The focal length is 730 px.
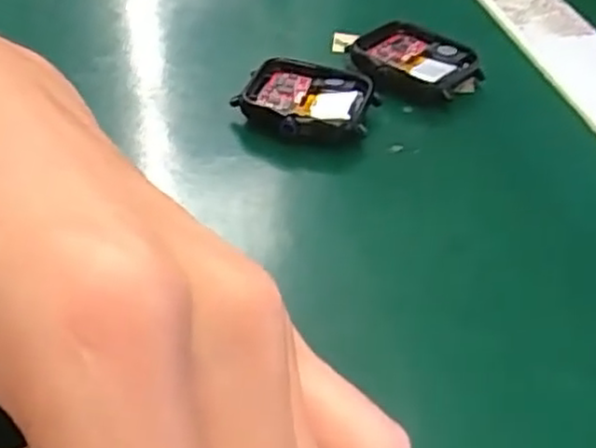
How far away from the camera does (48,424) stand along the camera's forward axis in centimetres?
9.0

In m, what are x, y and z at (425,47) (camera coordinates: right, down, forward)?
(0.050, -0.071, 0.296)

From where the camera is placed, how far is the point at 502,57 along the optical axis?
0.304 metres

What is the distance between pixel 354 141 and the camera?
253 millimetres

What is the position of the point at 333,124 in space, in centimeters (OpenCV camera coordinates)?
(1.2, -3.4, 24.9)

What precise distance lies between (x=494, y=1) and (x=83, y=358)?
1.008 feet

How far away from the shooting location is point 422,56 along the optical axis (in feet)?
0.960

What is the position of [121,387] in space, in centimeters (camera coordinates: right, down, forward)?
(-2.2, 2.1, 9.0)

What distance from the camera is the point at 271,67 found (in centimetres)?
27.5

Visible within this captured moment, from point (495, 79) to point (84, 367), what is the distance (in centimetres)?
24.2

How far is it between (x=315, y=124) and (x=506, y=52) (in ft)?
0.342

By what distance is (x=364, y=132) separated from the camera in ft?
0.829

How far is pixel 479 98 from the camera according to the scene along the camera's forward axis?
11.35 inches

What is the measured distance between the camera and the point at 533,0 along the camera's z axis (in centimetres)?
35.1

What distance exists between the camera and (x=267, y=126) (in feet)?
0.828
